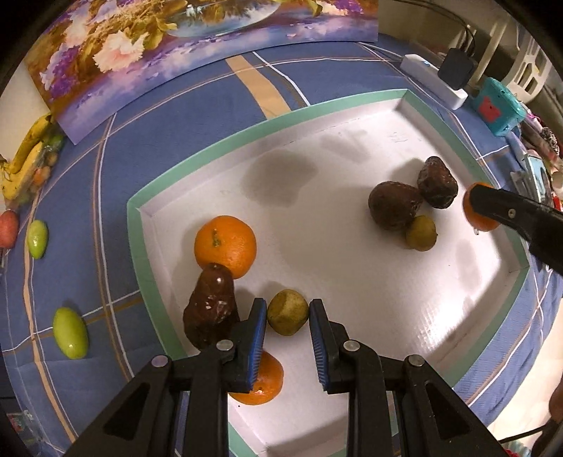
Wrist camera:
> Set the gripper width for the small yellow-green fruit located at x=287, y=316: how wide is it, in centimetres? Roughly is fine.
2
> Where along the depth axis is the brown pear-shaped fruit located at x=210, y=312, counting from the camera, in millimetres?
100
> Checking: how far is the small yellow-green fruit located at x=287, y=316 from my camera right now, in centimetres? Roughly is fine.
11
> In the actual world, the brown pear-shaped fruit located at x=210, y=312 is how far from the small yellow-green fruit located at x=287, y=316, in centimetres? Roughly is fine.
4
